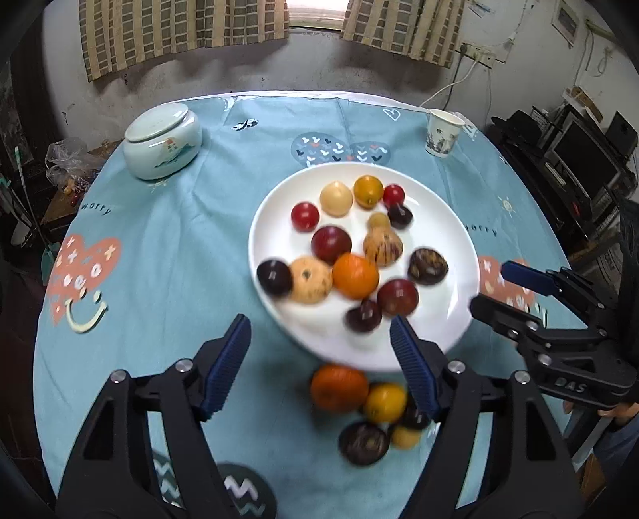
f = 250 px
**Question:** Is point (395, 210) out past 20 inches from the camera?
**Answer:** No

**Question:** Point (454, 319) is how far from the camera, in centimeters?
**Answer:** 21.6

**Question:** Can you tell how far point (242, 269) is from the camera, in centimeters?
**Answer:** 24.1

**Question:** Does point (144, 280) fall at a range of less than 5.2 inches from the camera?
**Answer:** No

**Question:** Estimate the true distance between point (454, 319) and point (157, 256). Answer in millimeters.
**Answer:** 326

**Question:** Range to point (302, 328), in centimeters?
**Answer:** 20.0

